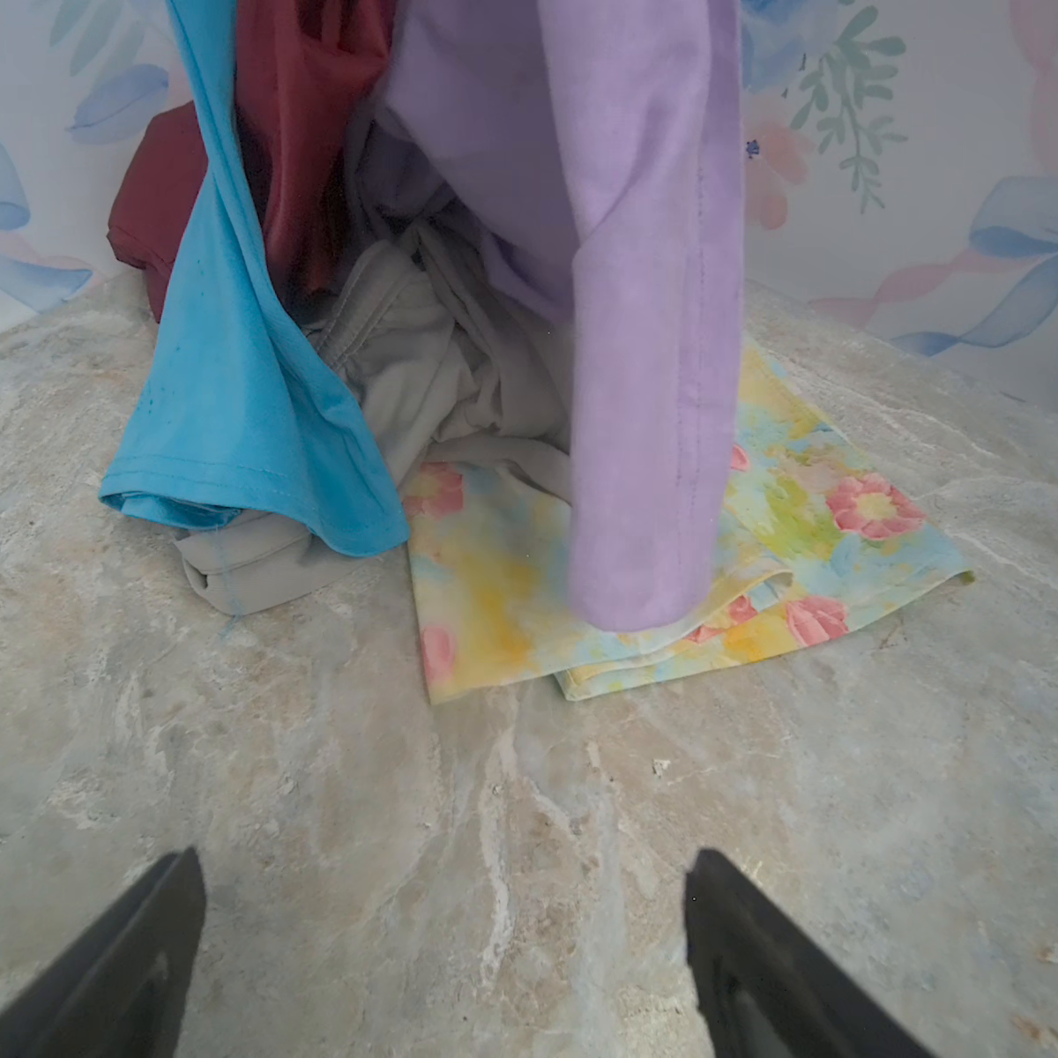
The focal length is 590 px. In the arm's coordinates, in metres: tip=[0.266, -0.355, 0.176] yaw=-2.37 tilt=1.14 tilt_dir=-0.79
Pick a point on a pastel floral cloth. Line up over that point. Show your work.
Pastel floral cloth: pixel (835, 553)
Where the gripper would land: (445, 979)
Gap right in the picture ≈ 0.222 m
Gap up in the picture ≈ 0.182 m
Picture right, in the arm's axes = (cos(yaw), sin(yaw)) = (cos(-2.37), sin(-2.37)) = (-0.717, -0.697)
Picture up, in the arm's axes = (-sin(yaw), cos(yaw)) = (0.697, -0.717)
Move = gap right × picture right + gap up × picture up = 0.222 × (-0.717, -0.697) + 0.182 × (0.697, -0.717) = (-0.032, -0.285) m
Goal = tip + move = (0.266, -0.355) + (-0.032, -0.285) = (0.234, -0.640) m
Distance to move = √((-0.032)² + (-0.285)²) = 0.287 m
Lined up to begin with (within 0.02 m)? 0.287 ≥ 0.02, so no
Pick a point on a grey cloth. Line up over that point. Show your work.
Grey cloth: pixel (447, 358)
Where the gripper would land: (445, 979)
Gap right in the picture ≈ 0.004 m
Gap up in the picture ≈ 0.245 m
Picture right, in the arm's axes = (cos(yaw), sin(yaw)) = (cos(-2.37), sin(-2.37)) = (-0.717, -0.697)
Picture up, in the arm's axes = (-sin(yaw), cos(yaw)) = (0.697, -0.717)
Move = gap right × picture right + gap up × picture up = 0.004 × (-0.717, -0.697) + 0.245 × (0.697, -0.717) = (0.168, -0.178) m
Goal = tip + move = (0.266, -0.355) + (0.168, -0.178) = (0.434, -0.533) m
Distance to move = √(0.168² + (-0.178)²) = 0.245 m
Lined up to begin with (within 0.02 m)? 0.245 ≥ 0.02, so no
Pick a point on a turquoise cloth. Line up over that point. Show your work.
Turquoise cloth: pixel (306, 475)
Where the gripper would land: (445, 979)
Gap right in the picture ≈ -0.058 m
Gap up in the picture ≈ 0.163 m
Picture right, in the arm's axes = (cos(yaw), sin(yaw)) = (cos(-2.37), sin(-2.37)) = (-0.717, -0.697)
Picture up, in the arm's axes = (-sin(yaw), cos(yaw)) = (0.697, -0.717)
Move = gap right × picture right + gap up × picture up = -0.058 × (-0.717, -0.697) + 0.163 × (0.697, -0.717) = (0.155, -0.076) m
Goal = tip + move = (0.266, -0.355) + (0.155, -0.076) = (0.421, -0.431) m
Distance to move = √(0.155² + (-0.076)²) = 0.173 m
Lined up to begin with (within 0.02 m)? 0.173 ≥ 0.02, so no
